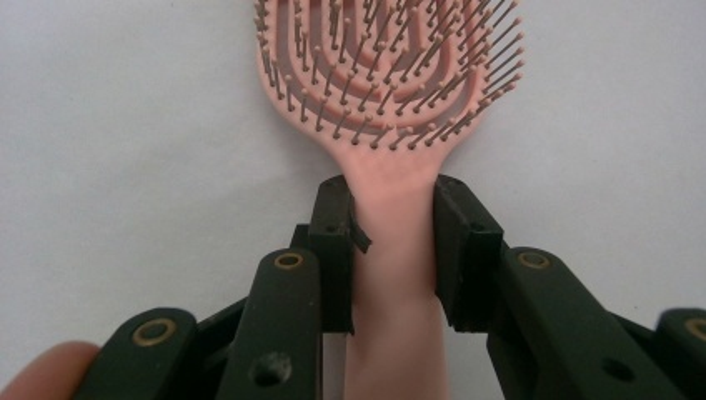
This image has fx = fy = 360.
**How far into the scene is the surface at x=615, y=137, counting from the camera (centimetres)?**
about 12.2 cm

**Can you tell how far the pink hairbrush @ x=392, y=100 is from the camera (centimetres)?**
about 9.0 cm

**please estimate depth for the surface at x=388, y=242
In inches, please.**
about 3.5 in

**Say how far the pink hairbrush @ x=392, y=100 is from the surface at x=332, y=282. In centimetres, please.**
about 4.6 cm

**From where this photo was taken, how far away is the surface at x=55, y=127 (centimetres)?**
about 10.7 cm

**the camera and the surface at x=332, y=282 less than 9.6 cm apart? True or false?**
true

